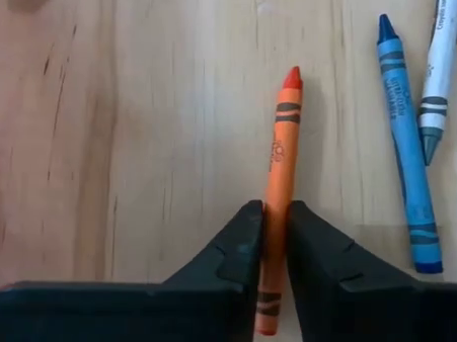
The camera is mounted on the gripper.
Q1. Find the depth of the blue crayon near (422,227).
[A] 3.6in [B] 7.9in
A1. A

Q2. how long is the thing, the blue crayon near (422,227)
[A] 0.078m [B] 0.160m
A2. A

